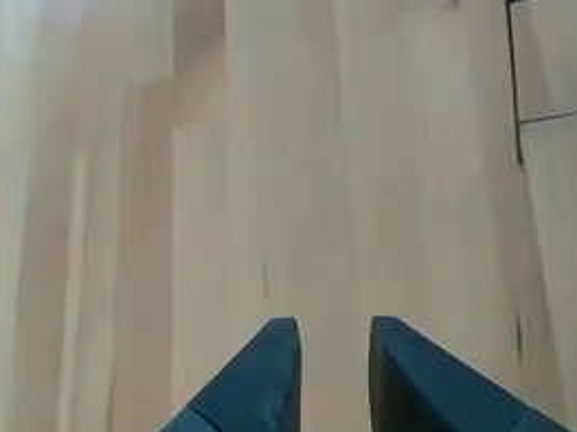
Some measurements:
Input: What is the depth value of the spot at (349, 180)? Round it. Reply in plain English.
Output: 51 centimetres from the camera.
Input: Camera distance of the spot at (571, 163)? Round it. Reply in plain English.
Output: Close to 42 centimetres.
Input: How far does the spot at (251, 12) lie from the point of view of this shot? Round it. Reply in plain English.
Output: Close to 59 centimetres.
Input: From the camera's point of view, is the spot at (93, 119) more than 100 centimetres away? Reply YES or NO.
Output: NO.
Input: The spot at (128, 119) is how far from the camera? Round it. Reply in plain English.
Output: It's roughly 60 centimetres from the lens.
Input: Tell me how far it is between the spot at (200, 226) and the spot at (251, 12). Round it. Reply in plain English.
Output: Estimated: 19 centimetres.
Input: Between the spot at (571, 163) and the spot at (93, 119), what's the distance? Round it. Reply in plain English.
Output: Around 39 centimetres.
Input: Let me know the depth of the spot at (200, 226). Round it. Reply in plain English.
Output: Approximately 54 centimetres.
